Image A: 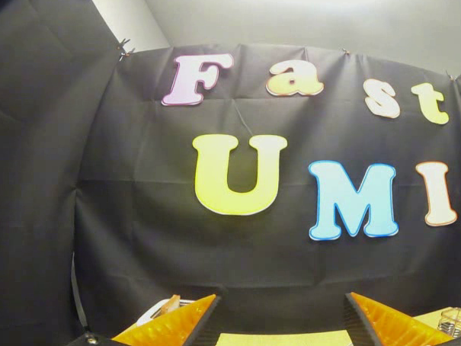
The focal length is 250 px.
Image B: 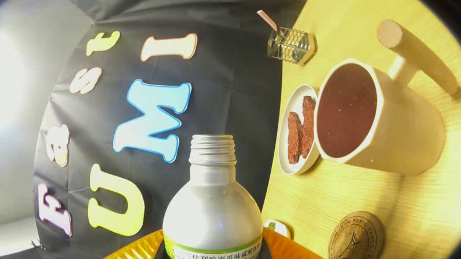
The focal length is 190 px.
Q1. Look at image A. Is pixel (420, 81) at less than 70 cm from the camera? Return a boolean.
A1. false

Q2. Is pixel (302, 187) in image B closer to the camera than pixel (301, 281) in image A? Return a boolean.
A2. true

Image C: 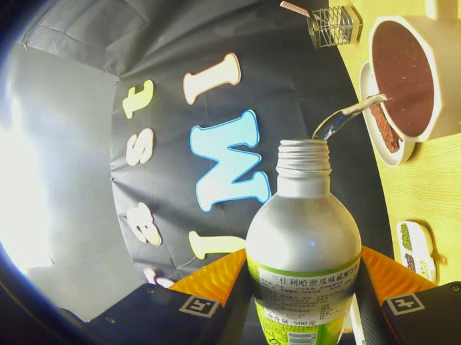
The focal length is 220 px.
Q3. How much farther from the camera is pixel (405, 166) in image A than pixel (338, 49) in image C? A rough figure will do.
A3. 21 cm

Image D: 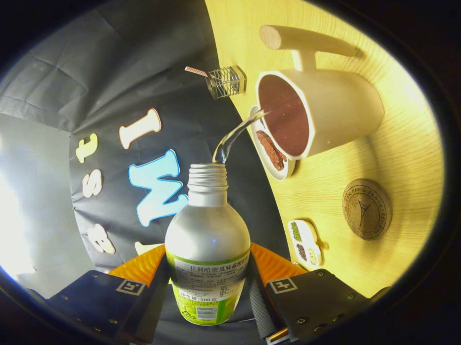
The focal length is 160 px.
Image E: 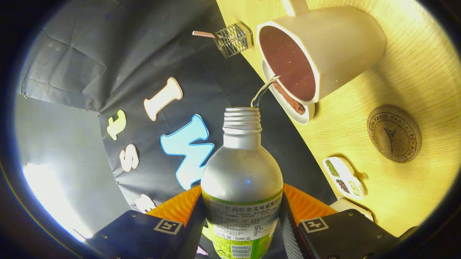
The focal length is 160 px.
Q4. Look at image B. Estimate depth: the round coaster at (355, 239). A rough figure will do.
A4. 13 cm

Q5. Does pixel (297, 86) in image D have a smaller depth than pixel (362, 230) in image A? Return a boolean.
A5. true

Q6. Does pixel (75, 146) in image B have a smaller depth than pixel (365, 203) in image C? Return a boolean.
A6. false

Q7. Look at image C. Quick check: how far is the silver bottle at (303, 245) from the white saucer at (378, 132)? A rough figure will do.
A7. 33 cm

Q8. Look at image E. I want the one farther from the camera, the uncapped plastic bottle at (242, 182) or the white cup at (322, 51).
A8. the uncapped plastic bottle

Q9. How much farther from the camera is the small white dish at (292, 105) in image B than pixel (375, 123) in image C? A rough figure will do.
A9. 10 cm

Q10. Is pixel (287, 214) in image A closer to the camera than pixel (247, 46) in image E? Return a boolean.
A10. false

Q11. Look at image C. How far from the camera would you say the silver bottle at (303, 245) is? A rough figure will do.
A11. 9 cm

